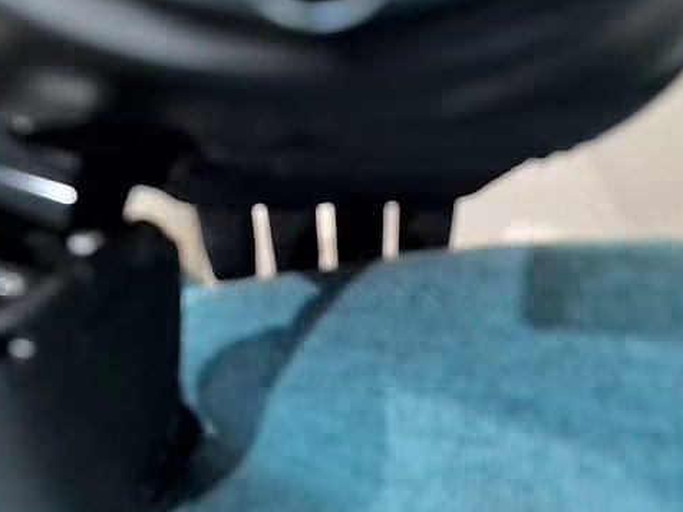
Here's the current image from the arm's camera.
What's the distance to point [593, 445] from the camera position?
74 mm
What's the distance to point [214, 217] from the camera position?
92 mm
What's the distance to point [454, 504] from the camera position?
73 mm
What's the distance to point [424, 489] from the camera position?
74 mm
What's the distance to point [241, 307] from the camera position?
90 mm
What's the distance to point [535, 359] from the camera position?
81 mm
Measure point [535, 359] to point [214, 360], straight line.
63 mm
What's the z-distance of point [214, 360] from the camera?
86 mm
